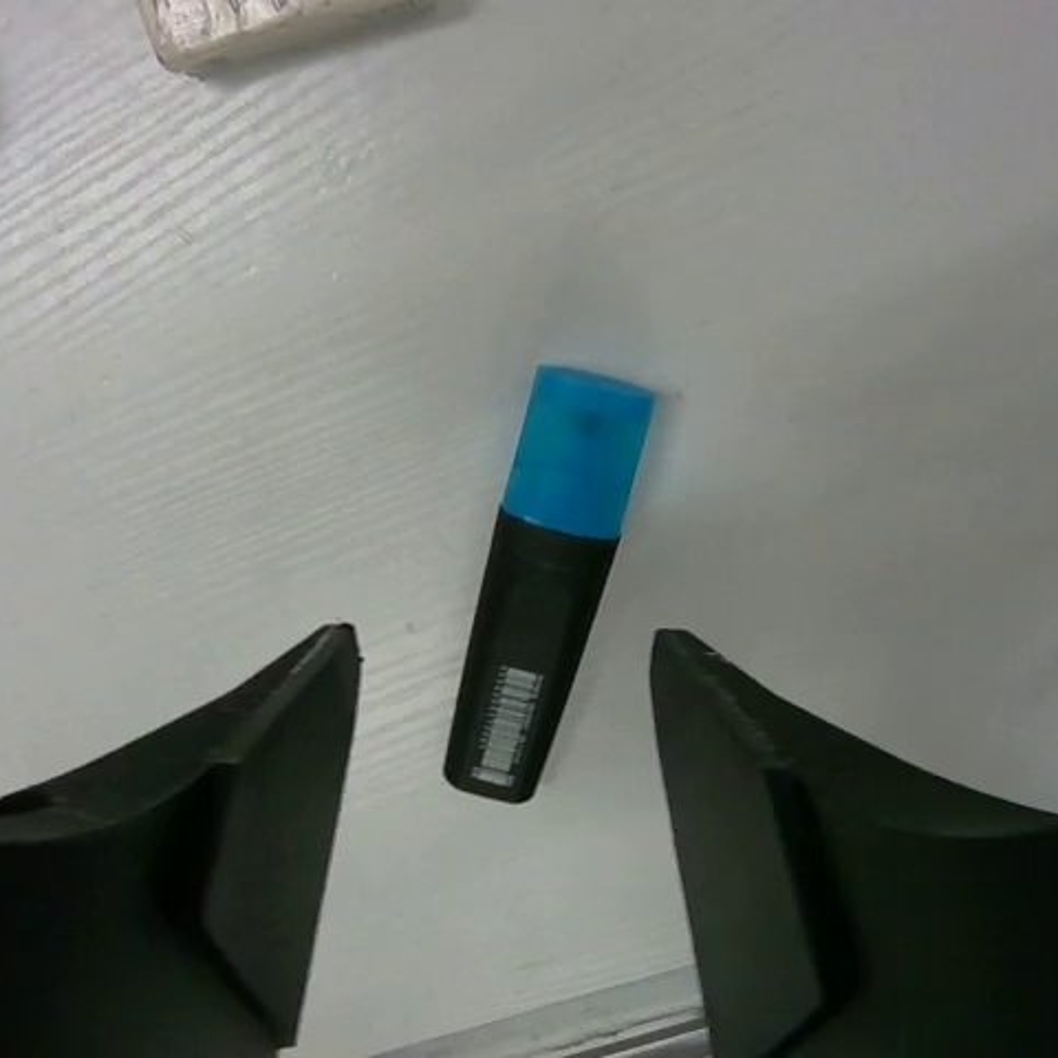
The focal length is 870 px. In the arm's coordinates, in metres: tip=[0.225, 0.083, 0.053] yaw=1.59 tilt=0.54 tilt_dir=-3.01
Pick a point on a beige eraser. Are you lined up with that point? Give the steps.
Beige eraser: pixel (192, 34)
Going straight down, the gripper lands at: (517, 560)
Error right in the picture ≈ -0.060 m
Error up in the picture ≈ 0.104 m
Picture right, in the arm's axes = (cos(yaw), sin(yaw)) = (cos(1.59), sin(1.59)) = (-0.019, 1.000)
Picture up, in the arm's axes = (-sin(yaw), cos(yaw)) = (-1.000, -0.019)
Move = error right × picture right + error up × picture up = -0.060 × (-0.019, 1.000) + 0.104 × (-1.000, -0.019) = (-0.103, -0.062) m
Target = tip + move = (0.225, 0.083) + (-0.103, -0.062) = (0.122, 0.021) m
Distance to move = √((-0.103)² + (-0.062)²) = 0.120 m
Lined up (within 0.02 m)? 0.120 ≥ 0.02, so no
